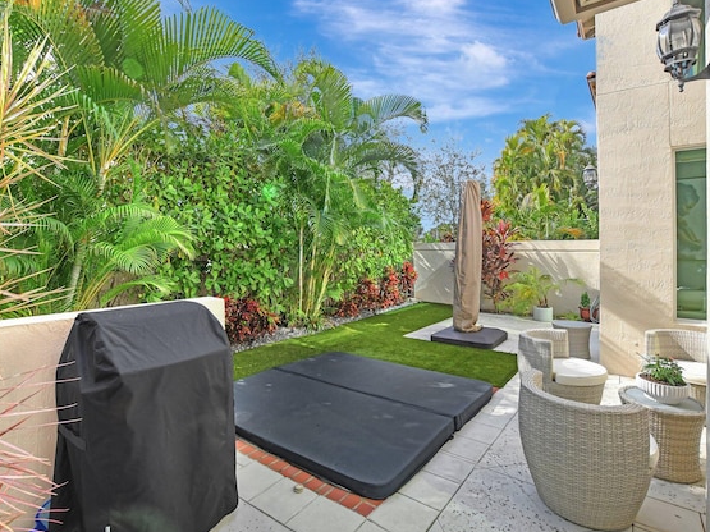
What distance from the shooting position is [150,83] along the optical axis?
446 centimetres

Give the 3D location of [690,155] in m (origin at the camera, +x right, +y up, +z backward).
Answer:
(4.19, 1.39, -4.82)

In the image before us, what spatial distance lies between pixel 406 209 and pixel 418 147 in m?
7.14

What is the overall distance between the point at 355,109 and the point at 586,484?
7.48 meters

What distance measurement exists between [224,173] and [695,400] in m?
6.62

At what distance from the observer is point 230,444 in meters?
2.38

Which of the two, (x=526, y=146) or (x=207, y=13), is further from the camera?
(x=526, y=146)

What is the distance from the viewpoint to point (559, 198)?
22.3m

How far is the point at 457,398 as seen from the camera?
13.6 feet

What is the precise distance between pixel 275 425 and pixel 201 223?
364cm

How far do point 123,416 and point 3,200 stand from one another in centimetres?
301

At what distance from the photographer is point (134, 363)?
187 cm

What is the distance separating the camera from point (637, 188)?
508 centimetres

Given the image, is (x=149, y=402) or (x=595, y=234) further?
(x=595, y=234)

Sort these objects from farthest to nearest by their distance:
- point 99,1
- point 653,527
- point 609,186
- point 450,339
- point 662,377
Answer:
point 450,339
point 609,186
point 99,1
point 662,377
point 653,527

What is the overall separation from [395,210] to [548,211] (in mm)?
4714

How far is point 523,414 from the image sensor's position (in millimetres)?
2700

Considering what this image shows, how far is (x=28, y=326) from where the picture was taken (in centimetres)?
196

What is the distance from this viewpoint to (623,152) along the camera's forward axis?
517cm

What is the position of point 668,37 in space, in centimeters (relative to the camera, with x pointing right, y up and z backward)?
(226, 165, -278)

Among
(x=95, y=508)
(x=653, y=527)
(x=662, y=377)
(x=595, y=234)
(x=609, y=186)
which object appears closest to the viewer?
(x=95, y=508)

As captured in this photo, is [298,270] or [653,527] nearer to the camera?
[653,527]

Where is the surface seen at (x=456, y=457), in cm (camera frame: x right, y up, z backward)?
(87, -166, -325)
